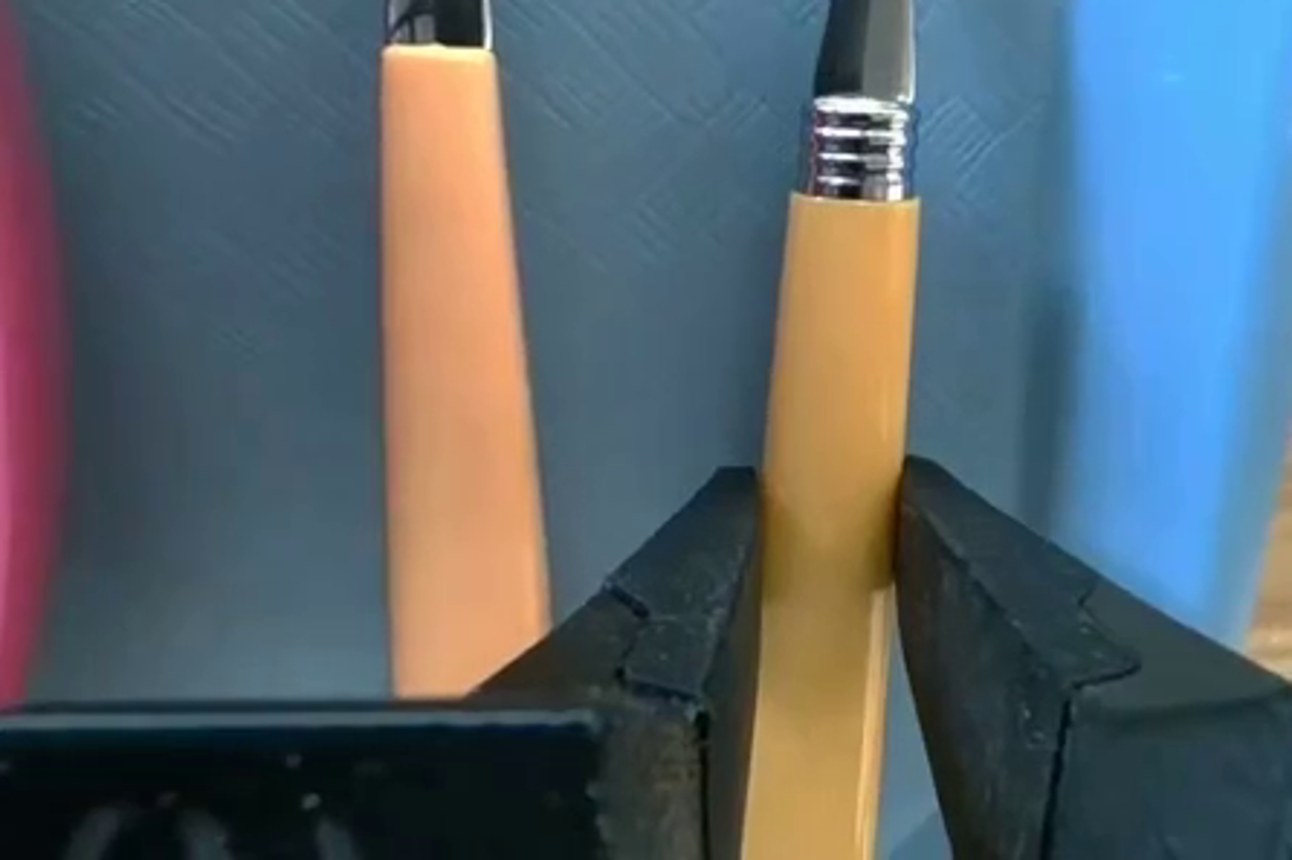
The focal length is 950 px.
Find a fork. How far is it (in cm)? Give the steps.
Location: (462, 314)
Opposite edges: (382, 258), (513, 253)
Size in the image = sqrt((513 - 382)**2 + (258 - 253)**2) = 131 px
True size ~ 1.3 cm
Depth = focal length * true size / size in the image = 950 * 1.3 / 131 = 9.4 cm
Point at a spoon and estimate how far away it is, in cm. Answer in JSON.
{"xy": [832, 369], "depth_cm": 9.5}
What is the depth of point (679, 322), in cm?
11.0
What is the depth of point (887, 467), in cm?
9.8
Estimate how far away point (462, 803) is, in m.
0.035
